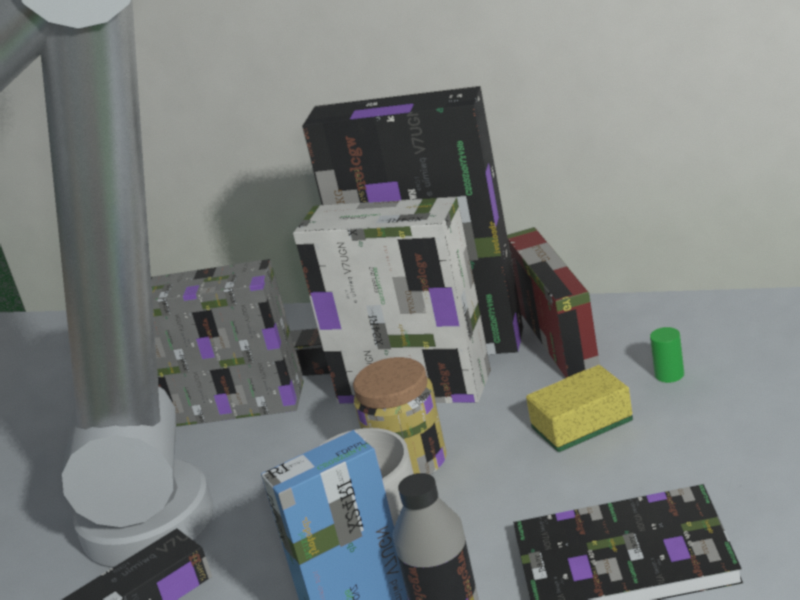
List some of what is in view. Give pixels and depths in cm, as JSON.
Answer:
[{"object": "book", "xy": [629, 549], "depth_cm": 112.5}, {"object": "cylinder", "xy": [667, 354], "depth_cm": 134.1}]

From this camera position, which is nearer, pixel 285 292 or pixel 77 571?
pixel 77 571

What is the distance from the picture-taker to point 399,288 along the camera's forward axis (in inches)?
53.05

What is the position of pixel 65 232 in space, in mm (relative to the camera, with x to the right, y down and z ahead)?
(-285, -58, 1143)

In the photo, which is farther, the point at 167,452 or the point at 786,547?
the point at 167,452

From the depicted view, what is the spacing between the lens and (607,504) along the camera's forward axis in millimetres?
1183

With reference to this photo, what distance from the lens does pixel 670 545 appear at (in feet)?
3.673

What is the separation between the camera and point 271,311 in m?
1.400

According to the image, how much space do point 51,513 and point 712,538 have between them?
66.7cm

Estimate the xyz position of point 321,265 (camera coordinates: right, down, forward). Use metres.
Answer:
(-0.080, -0.035, 1.359)

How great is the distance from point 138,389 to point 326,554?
26.0 cm

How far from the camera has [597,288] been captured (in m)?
1.728

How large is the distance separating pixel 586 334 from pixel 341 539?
414 mm

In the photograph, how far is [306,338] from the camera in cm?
150.3

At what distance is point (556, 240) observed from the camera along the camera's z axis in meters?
1.709

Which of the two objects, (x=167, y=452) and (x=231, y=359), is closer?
(x=167, y=452)

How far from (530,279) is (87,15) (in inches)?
23.09

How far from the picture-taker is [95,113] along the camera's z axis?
108.6cm
